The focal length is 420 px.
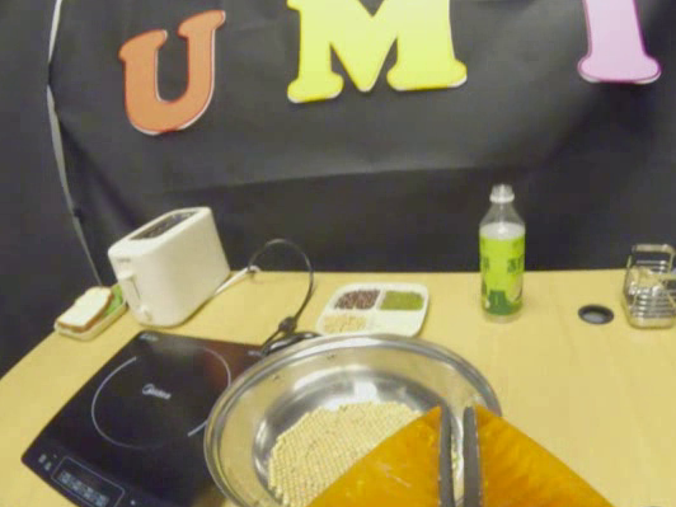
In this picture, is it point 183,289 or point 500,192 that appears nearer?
point 500,192

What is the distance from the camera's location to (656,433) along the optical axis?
0.284 meters

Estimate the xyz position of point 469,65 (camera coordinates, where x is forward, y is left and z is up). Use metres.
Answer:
(0.702, -0.236, 0.426)

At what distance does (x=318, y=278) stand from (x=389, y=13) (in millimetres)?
632

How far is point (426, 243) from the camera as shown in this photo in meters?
0.865

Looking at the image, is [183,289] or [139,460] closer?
[139,460]

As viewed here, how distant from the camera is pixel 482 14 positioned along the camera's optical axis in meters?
0.653

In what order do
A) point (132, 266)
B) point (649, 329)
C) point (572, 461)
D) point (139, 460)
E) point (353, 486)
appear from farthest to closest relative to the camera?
point (132, 266) → point (649, 329) → point (139, 460) → point (572, 461) → point (353, 486)

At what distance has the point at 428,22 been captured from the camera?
69.3 cm

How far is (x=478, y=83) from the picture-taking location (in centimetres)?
71.1

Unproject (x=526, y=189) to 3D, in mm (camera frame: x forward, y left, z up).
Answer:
(758, -377, 149)

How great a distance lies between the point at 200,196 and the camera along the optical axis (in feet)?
3.191

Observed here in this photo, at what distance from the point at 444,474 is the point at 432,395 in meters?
0.344

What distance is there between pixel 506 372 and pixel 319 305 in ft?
1.160

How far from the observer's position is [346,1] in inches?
28.31

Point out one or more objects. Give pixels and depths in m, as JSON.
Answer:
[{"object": "cooktop", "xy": [142, 436], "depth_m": 0.382}, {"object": "worktop", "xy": [651, 421], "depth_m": 0.303}, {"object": "pot", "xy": [346, 409], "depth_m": 0.451}]

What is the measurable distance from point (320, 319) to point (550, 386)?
1.193 ft

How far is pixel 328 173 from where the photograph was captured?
86.4 cm
